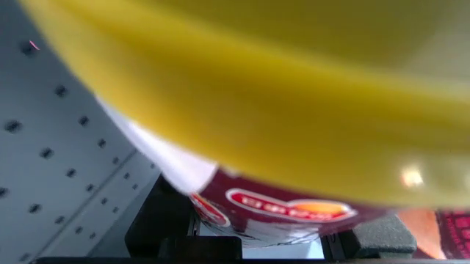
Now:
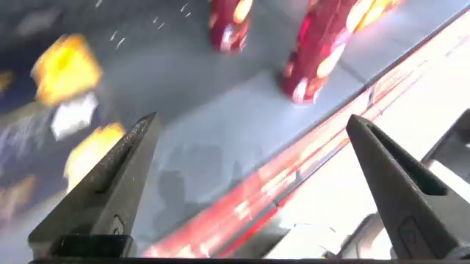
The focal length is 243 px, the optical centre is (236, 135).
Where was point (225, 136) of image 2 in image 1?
out of view
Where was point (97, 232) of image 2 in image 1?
on the gripper
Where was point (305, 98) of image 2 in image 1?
out of view
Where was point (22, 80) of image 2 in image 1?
out of view
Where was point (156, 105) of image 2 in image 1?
out of view
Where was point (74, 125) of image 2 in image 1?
out of view
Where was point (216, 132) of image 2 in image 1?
out of view
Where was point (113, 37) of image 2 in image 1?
out of view
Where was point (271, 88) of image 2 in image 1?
out of view
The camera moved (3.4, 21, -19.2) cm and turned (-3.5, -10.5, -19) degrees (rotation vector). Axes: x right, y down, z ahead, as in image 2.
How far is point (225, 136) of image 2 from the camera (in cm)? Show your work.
Match in image 1: out of view, so can't triangulate
Estimated depth ~ 33.9 cm
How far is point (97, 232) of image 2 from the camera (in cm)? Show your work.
Match in image 1: it moves with the camera, so can't triangulate
Estimated depth ~ 6.7 cm
